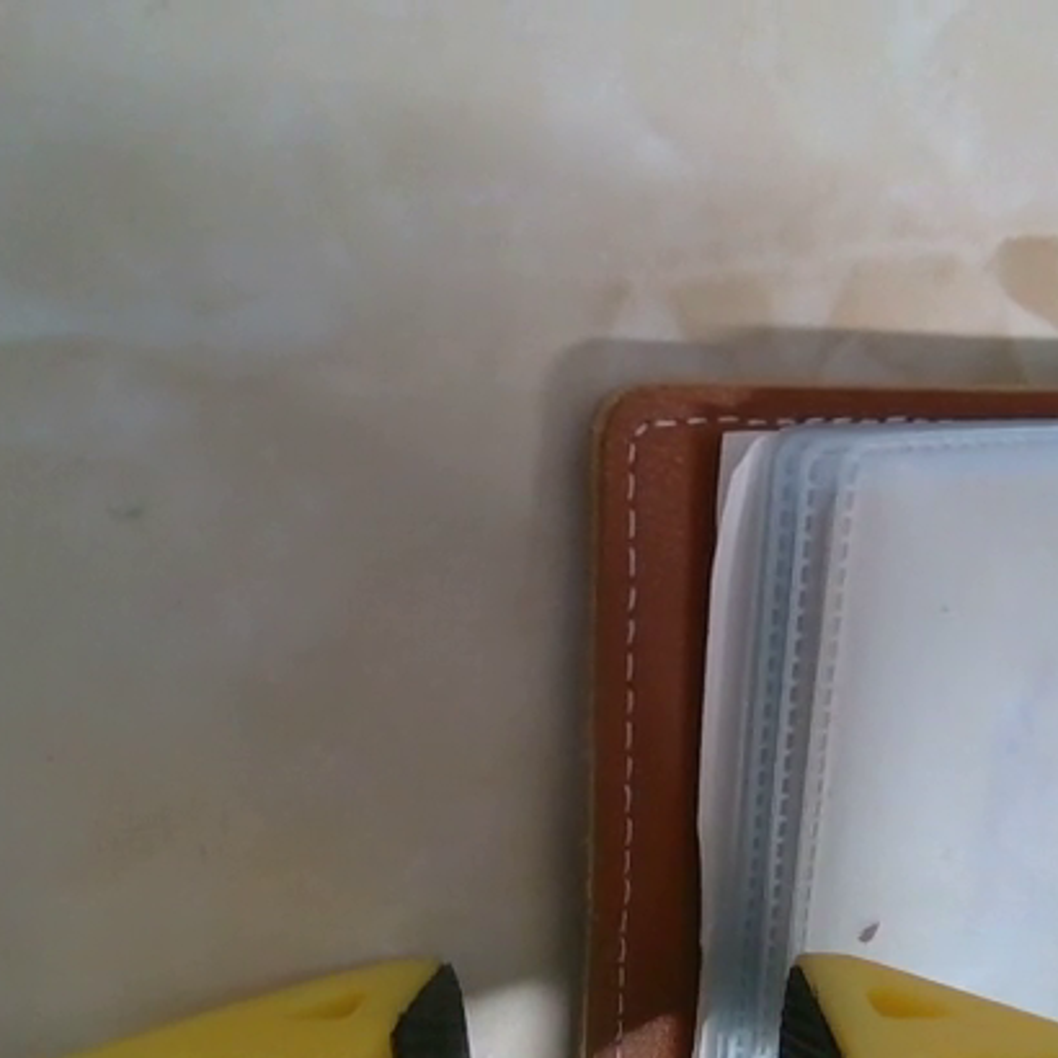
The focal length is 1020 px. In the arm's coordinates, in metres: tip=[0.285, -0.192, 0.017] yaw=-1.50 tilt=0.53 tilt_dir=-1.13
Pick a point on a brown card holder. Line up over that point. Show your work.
Brown card holder: pixel (656, 432)
Spot straight below the gripper: (616, 998)
Error right in the picture: about 0.003 m
Error up in the picture: about 0.052 m
Picture right, in the arm's axes = (cos(yaw), sin(yaw)) = (cos(-1.50), sin(-1.50)) = (0.071, -0.997)
Picture up, in the arm's axes = (-sin(yaw), cos(yaw)) = (0.997, 0.071)
Move = error right * picture right + error up * picture up = 0.003 * (0.071, -0.997) + 0.052 * (0.997, 0.071) = (0.052, 0.001) m
New position = tip + move = (0.285, -0.192) + (0.052, 0.001) = (0.337, -0.191) m
Distance to move = sqrt(0.052^2 + 0.001^2) = 0.052 m
Lined up to begin with (within 0.02 m)? 0.052 >= 0.02, so no
